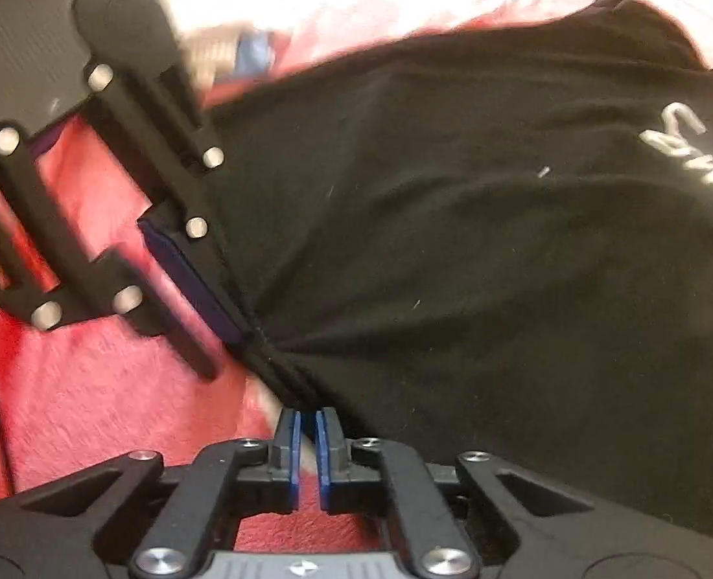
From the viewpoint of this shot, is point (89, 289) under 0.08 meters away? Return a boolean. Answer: false
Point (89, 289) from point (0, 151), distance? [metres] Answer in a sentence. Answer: The 3D distance between point (89, 289) and point (0, 151) comes to 0.054 meters.
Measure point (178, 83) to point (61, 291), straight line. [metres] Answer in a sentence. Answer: Point (61, 291) lies at a distance from point (178, 83) of about 0.082 meters.
